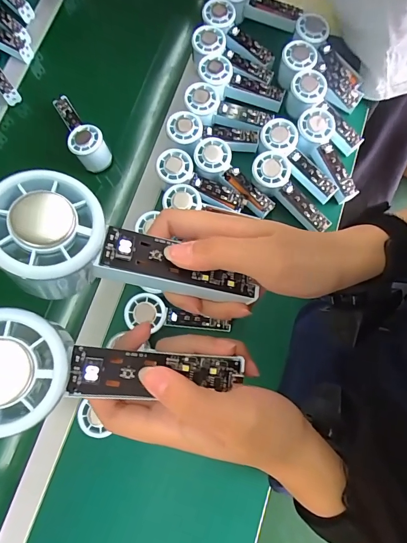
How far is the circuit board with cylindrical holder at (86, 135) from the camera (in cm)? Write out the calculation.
Endpoints: (52, 101), (109, 166)
True size ≈ 14.9 cm
Apparent size = √((109 - 52)² + (166 - 101)²) = 86 px
Focal length ≈ 360 px
Depth = focal length · true size / apparent size = 360 · 14.9 / 86 = 62.4 cm
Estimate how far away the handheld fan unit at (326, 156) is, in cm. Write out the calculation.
Endpoints: (308, 108), (339, 204)
True size ≈ 16.0 cm
Apparent size = √((339 - 308)² + (204 - 108)²) = 101 px
Depth = focal length · true size / apparent size = 360 · 16.0 / 101 = 57.0 cm
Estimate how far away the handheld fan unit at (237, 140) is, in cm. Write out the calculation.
Endpoints: (165, 124), (256, 151)
True size ≈ 15.5 cm
Apparent size = √((256 - 165)² + (151 - 124)²) = 95 px
Depth = focal length · true size / apparent size = 360 · 15.5 / 95 = 58.7 cm
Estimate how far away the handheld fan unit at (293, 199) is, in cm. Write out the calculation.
Endpoints: (262, 153), (317, 231)
True size ≈ 15.0 cm
Apparent size = √((317 - 262)² + (231 - 153)²) = 95 px
Depth = focal length · true size / apparent size = 360 · 15.0 / 95 = 56.8 cm
